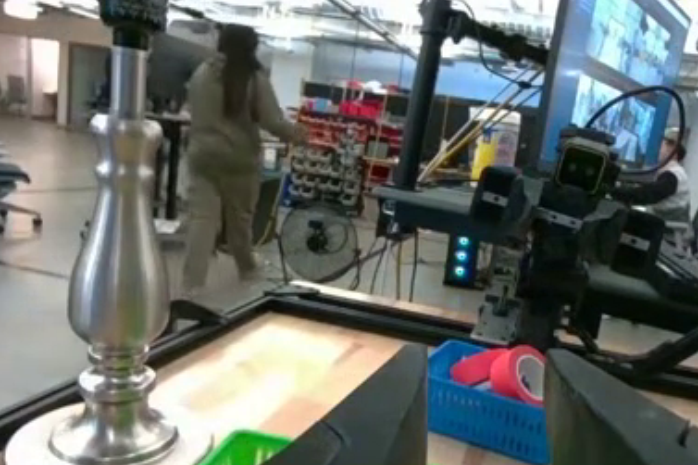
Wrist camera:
The red tape roll seen at (515, 373) — how much sideways and how much up or down to line up?
[a] 59 millimeters to the left / 205 millimeters up
[b] 59 millimeters to the right / 205 millimeters up
[c] 59 millimeters to the right / 205 millimeters down
[d] 59 millimeters to the left / 205 millimeters down
Answer: [c]
After going 550 millimeters forward, am I still short of the blue basket seen at (474, 417)?
[a] No
[b] Yes
Answer: [a]
Fingertips: closer than 200 millimeters to the green basket seen at (249, 447)?
[a] Yes
[b] No
Answer: [b]
Along the line the hand is pointing, how far ahead of the fingertips does the red tape roll seen at (515, 373) lie?
[a] 357 millimeters
[b] 665 millimeters
Answer: [a]
